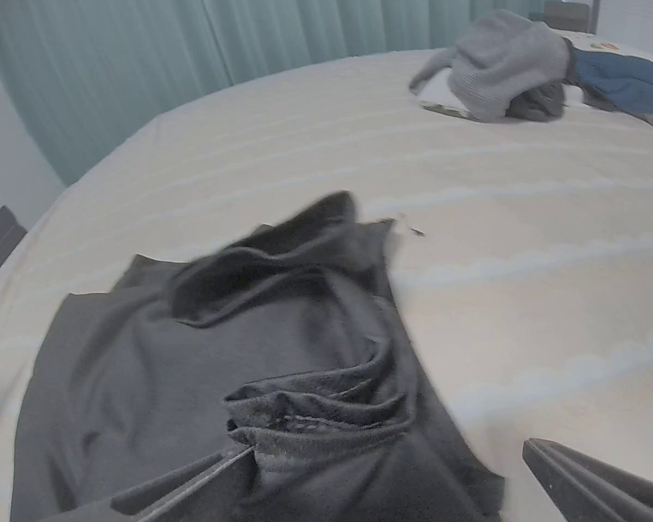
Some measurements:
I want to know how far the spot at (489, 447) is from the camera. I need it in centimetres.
It's roughly 9 cm from the lens.
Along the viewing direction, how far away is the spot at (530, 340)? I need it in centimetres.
The spot at (530, 340) sits about 11 cm away.
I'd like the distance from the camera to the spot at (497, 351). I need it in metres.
Roughly 0.11 m from the viewpoint.
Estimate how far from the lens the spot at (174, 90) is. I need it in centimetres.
139 cm.
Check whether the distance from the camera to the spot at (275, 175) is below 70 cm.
yes
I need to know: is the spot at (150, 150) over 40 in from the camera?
no
